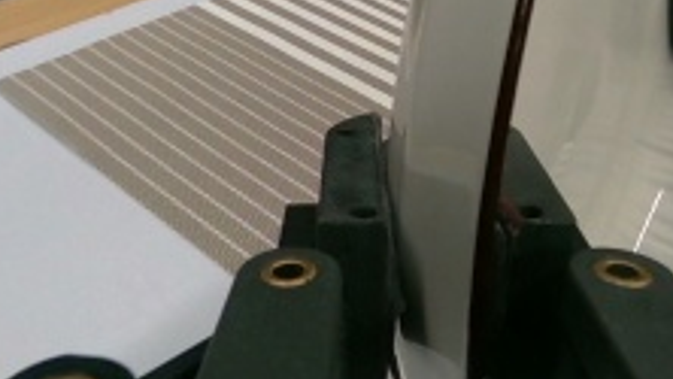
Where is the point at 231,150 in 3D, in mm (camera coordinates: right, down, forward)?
(-55, -21, 348)

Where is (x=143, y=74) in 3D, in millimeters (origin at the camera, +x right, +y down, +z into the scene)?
(-115, -69, 391)

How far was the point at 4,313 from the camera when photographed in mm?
264

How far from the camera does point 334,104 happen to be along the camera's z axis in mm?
388

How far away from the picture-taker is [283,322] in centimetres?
6.5

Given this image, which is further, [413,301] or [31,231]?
[31,231]

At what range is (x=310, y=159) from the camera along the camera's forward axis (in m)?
0.349

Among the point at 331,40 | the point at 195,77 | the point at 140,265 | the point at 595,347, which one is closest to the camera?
the point at 595,347

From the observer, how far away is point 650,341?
6.1cm

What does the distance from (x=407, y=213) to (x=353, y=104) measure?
314 millimetres

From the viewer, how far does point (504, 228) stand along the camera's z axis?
3.05 inches

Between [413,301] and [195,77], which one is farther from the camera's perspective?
[195,77]

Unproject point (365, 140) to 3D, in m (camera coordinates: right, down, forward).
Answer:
(0.004, -0.008, 0.101)

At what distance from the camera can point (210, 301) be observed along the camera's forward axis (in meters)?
0.278

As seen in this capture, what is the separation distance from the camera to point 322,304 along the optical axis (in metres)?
0.068

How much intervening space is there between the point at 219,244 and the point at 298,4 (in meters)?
0.238

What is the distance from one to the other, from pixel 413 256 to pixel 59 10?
1.473 feet

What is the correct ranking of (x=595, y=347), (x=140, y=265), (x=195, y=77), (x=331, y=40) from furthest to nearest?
(x=331, y=40) > (x=195, y=77) > (x=140, y=265) > (x=595, y=347)

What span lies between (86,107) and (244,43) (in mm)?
112

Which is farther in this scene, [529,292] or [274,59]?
[274,59]

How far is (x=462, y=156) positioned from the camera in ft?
0.244

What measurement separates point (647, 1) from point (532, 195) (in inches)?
5.41
